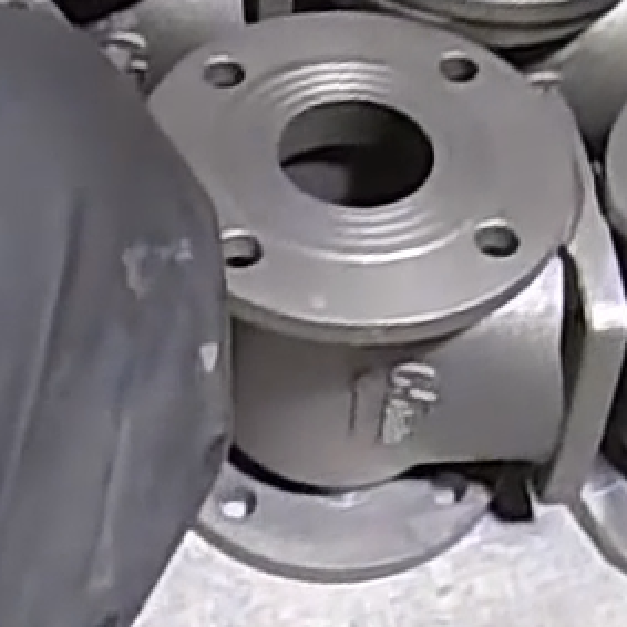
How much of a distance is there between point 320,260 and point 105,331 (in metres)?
0.291

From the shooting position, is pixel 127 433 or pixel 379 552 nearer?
pixel 127 433

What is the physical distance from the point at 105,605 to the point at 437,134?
1.166ft

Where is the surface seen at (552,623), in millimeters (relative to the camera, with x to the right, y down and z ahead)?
(112, 145, 731)

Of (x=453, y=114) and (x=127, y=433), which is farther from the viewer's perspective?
(x=453, y=114)

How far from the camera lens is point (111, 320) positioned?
12.58 inches

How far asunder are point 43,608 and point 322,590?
0.428m

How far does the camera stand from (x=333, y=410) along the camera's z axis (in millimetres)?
681

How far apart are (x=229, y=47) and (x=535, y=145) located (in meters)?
0.144

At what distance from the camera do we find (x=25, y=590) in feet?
1.053

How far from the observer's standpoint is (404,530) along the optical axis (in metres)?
0.752

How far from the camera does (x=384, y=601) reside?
739 millimetres

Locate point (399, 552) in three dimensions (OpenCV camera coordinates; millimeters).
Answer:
(41, 114, 748)

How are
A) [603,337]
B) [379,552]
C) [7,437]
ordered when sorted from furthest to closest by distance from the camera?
[379,552] → [603,337] → [7,437]

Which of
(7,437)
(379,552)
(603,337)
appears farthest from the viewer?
(379,552)

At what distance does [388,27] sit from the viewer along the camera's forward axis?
0.684 m

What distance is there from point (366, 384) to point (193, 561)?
147 mm

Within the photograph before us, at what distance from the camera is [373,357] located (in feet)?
2.127

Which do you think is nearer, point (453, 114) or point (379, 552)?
point (453, 114)

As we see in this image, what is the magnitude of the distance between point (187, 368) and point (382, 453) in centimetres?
38.1

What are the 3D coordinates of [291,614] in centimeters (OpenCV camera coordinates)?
(-1.0, 14.0, 73.3)

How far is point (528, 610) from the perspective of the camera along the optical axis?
0.735 metres

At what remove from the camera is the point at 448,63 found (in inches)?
26.70
